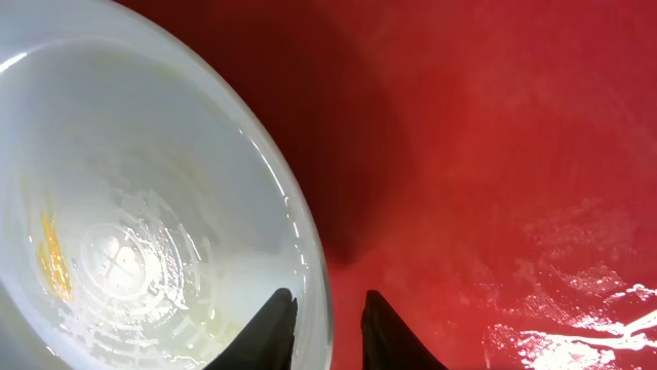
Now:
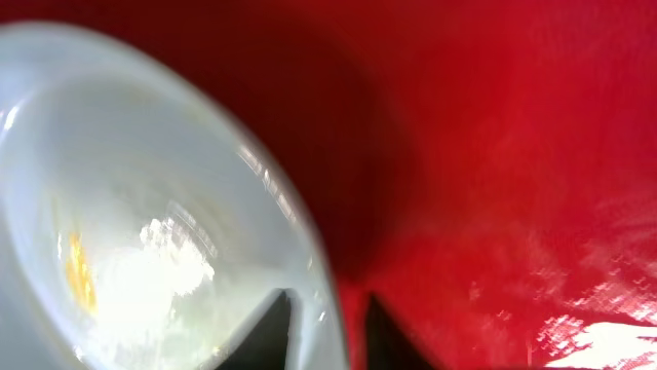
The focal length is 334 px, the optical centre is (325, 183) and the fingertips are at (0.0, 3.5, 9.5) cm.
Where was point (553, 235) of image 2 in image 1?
[492, 252]
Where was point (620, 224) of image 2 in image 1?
[541, 243]
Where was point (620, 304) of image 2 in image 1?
[545, 311]
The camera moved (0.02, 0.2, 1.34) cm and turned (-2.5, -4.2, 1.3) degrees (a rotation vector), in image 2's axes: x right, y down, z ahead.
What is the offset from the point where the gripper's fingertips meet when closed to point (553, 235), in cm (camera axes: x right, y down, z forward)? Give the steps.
Same point in image 1: (492, 252)
Lens distortion: small
With the camera's turn undone = (492, 252) rotated by (2.5, 4.2, -1.3) degrees = (524, 235)
Parallax in x = 524 − 553 = -29 px
Pixels from centre = 524 − 325 = 199 px
Depth = (focal length × move right − pixels from centre × move ahead) ÷ parallax = (334 × 0.02 − 199 × 1.34) ÷ (-29) = (6.68 − 266.66) ÷ (-29) = -259.98 ÷ (-29) = 9.0 cm
Right of the camera = (x − centre x) × depth ÷ focal length = (553 − 325) × 9.0 ÷ 334 = 6.1 cm
Down from the camera = (y − centre y) × depth ÷ focal length = (235 − 183) × 9.0 ÷ 334 = 1.4 cm
Offset = (right, down, depth) − fingertips = (6.1, 1.4, 9.0) − (0.0, 3.5, 9.5) = (6.1, -2.1, -0.5) cm
Between the fingers? no
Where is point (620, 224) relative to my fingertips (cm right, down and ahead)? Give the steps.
Same point in image 1: (541, 243)
Lens distortion: small
With the camera's turn undone = (541, 243) rotated by (2.5, 4.2, -1.3) degrees = (577, 225)
Parallax in x = 577 − 620 = -43 px
Pixels from centre = 577 − 325 = 252 px
Depth = (focal length × move right − pixels from centre × move ahead) ÷ parallax = (334 × 0.02 − 252 × 1.34) ÷ (-43) = (6.68 − 337.68) ÷ (-43) = -331 ÷ (-43) = 7.7 cm
Right of the camera = (x − centre x) × depth ÷ focal length = (620 − 325) × 7.7 ÷ 334 = 6.8 cm
Down from the camera = (y − centre y) × depth ÷ focal length = (224 − 183) × 7.7 ÷ 334 = 0.9 cm
Offset = (right, down, depth) − fingertips = (6.8, 0.9, 7.7) − (0.0, 3.5, 9.5) = (6.8, -2.6, -1.8) cm
Between the fingers? no
